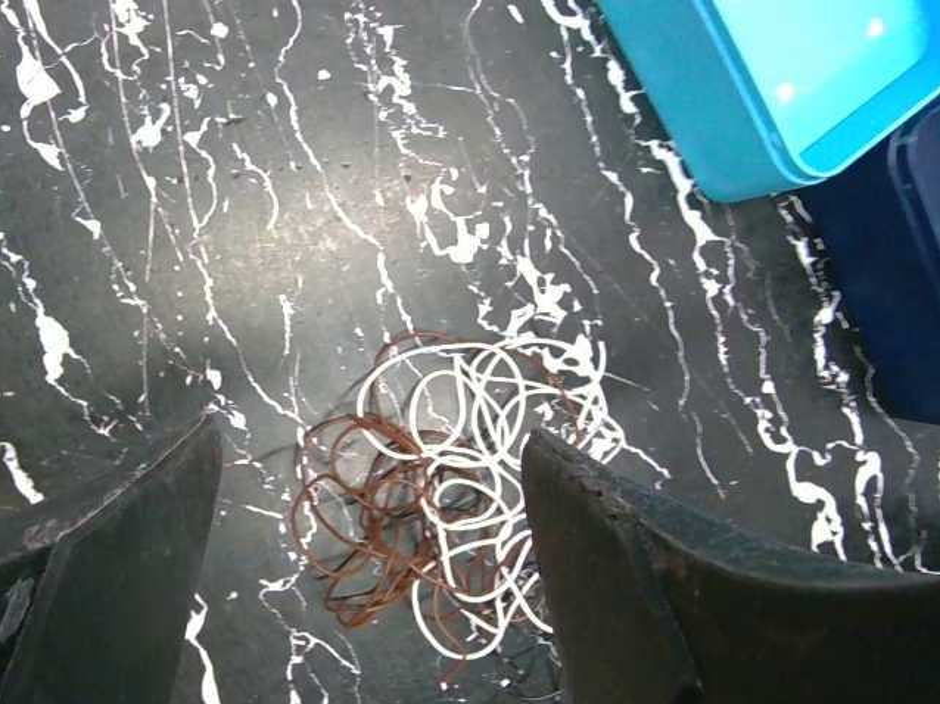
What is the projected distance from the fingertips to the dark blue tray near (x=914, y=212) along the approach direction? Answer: approx. 6.7 inches
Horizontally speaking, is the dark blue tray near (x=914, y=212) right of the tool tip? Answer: yes
